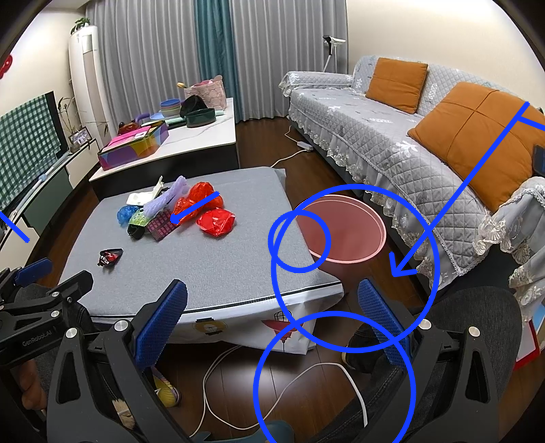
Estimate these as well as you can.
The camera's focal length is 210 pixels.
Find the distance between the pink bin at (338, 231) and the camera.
Approximately 64.5 cm

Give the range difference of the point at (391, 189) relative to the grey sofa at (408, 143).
Approximately 9.1 cm

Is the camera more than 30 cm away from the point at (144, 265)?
Yes

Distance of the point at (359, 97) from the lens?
Approximately 128.3 cm

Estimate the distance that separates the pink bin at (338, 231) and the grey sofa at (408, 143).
Approximately 39.6 cm

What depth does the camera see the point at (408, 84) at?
Approximately 91.5 cm

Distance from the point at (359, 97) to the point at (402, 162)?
Approximately 107.3 cm

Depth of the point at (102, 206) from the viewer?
Approximately 57.8 cm

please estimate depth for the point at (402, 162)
Approximately 56.4 cm

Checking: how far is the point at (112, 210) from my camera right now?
Approximately 55.3 cm

